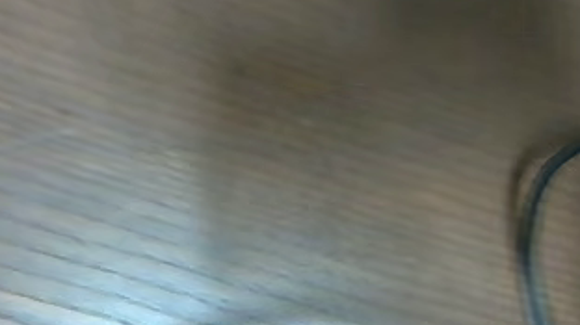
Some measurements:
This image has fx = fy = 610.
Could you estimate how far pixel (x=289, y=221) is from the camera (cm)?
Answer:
About 20.2 cm.
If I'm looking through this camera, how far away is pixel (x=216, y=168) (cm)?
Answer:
Approximately 20.1 cm.
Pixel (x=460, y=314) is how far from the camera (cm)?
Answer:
Somewhere near 20.4 cm.
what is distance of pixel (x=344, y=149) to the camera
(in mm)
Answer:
Around 203 mm.
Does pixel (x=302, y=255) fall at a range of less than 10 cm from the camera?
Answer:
No
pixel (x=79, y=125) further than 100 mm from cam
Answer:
Yes
